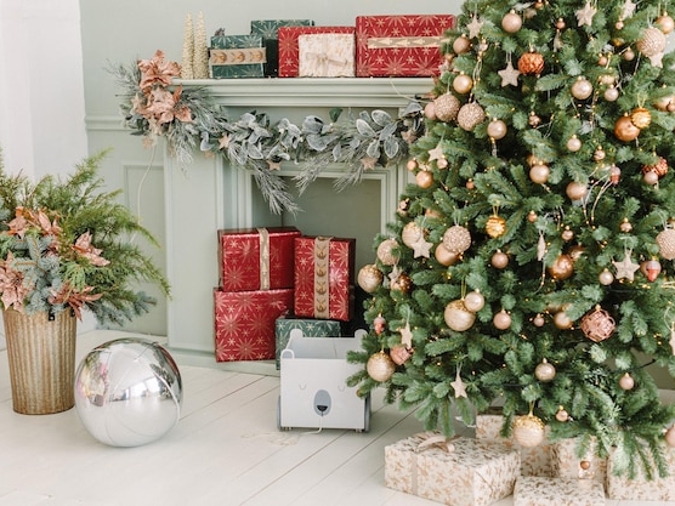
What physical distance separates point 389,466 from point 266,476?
1.18ft

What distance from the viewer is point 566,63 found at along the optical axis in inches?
86.8

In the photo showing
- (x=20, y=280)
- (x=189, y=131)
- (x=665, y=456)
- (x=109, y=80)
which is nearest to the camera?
(x=665, y=456)

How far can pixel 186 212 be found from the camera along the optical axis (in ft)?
11.4

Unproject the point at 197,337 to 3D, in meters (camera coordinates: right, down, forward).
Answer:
(-0.59, 0.36, 3.52)

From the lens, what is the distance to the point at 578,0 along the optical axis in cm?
225

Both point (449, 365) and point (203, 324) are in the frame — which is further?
point (203, 324)

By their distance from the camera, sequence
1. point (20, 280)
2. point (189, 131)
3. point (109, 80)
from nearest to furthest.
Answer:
point (20, 280) < point (189, 131) < point (109, 80)

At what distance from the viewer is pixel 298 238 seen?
3327 millimetres

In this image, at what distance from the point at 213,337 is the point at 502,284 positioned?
1.58 m

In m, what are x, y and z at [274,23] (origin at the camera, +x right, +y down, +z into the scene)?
(-0.24, -0.90, 3.28)

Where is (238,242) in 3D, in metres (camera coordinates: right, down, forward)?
(-0.39, -0.04, 3.31)

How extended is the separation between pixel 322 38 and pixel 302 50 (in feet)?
0.29

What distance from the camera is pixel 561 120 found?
7.24ft

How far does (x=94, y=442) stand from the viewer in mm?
2697

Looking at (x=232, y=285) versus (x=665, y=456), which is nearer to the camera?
(x=665, y=456)

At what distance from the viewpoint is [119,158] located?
3937mm

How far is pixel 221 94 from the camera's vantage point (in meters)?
3.31

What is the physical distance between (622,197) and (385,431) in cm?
108

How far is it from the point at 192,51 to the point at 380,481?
74.3 inches

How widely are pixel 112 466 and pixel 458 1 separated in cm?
207

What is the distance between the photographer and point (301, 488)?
2.35 m

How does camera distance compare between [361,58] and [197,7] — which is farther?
[197,7]
